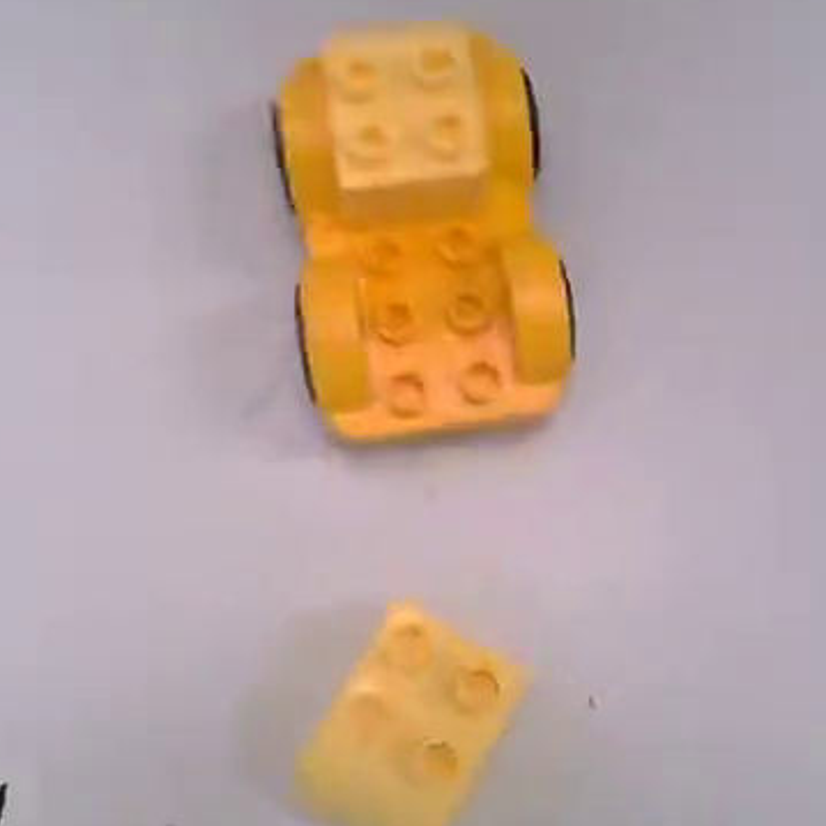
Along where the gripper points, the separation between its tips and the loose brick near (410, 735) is 65 millimeters.
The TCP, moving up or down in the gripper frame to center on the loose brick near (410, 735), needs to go 61 millimeters down.
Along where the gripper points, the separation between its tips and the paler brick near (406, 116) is 132 millimeters.
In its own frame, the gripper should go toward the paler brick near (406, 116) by 5 millimeters to the left and 49 millimeters up.
